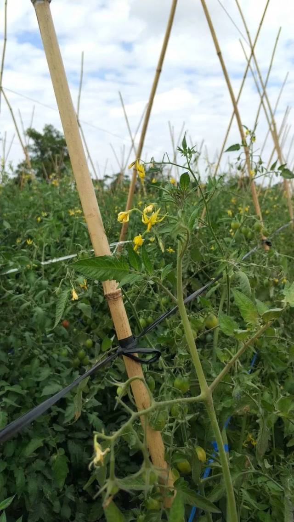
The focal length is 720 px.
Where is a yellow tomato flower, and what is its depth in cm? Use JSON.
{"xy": [98, 453], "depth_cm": 68.7}
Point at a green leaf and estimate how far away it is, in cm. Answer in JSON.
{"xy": [103, 267], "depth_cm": 83.0}
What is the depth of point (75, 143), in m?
0.982
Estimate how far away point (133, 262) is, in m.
0.839
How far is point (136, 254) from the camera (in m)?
0.839
